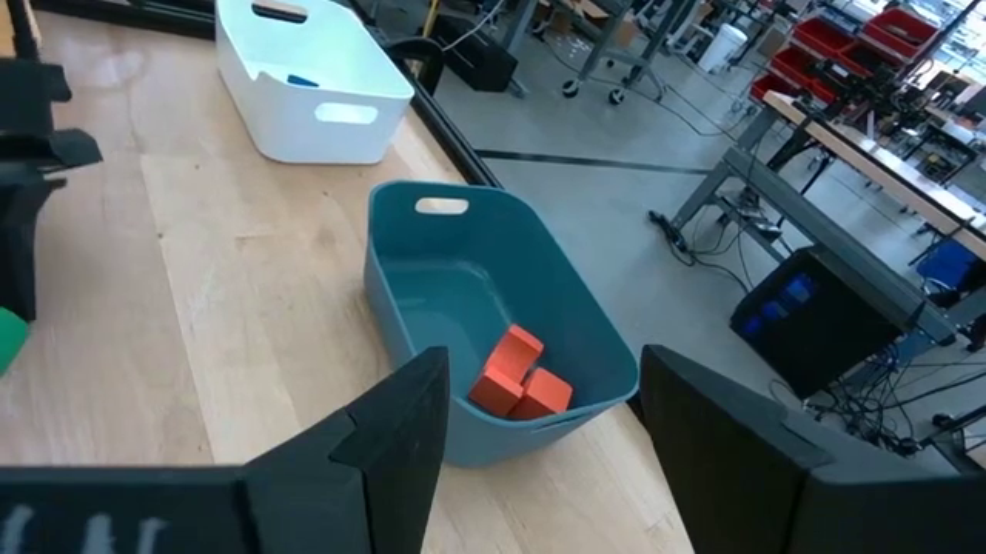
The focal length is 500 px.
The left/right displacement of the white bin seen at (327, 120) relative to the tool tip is 154 mm to the left.
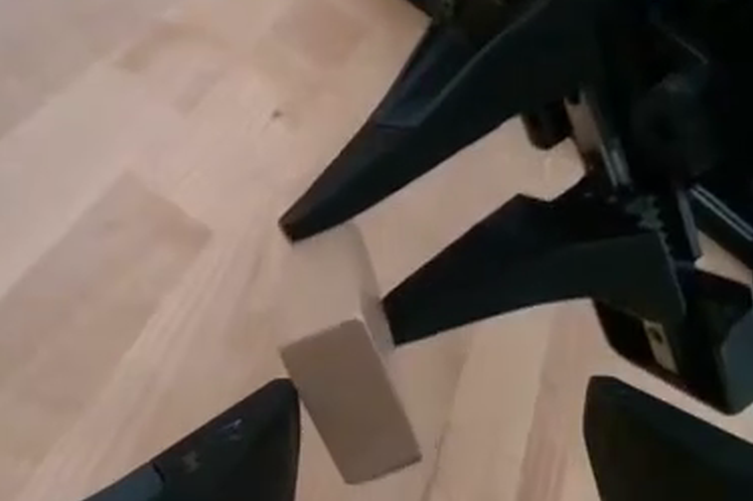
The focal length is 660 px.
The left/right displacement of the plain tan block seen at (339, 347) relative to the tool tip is 17 mm to the left.
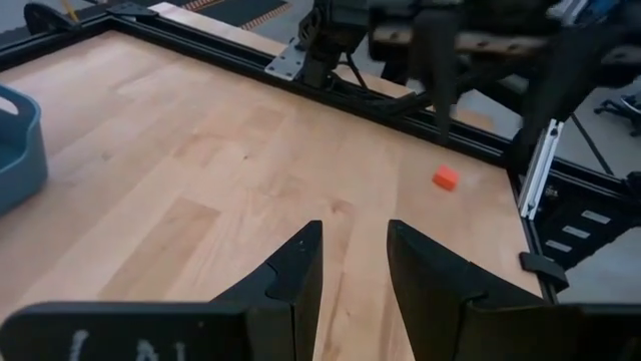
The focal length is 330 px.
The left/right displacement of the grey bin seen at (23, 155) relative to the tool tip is 261 mm to the left.
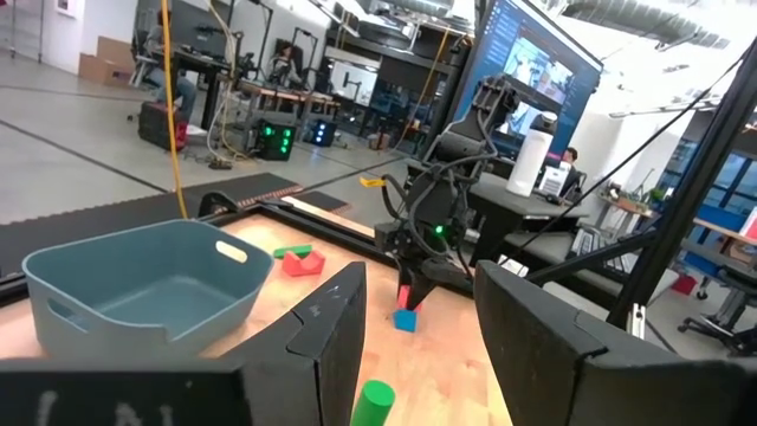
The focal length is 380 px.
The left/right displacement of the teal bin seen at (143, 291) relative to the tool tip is 284 mm to the left.
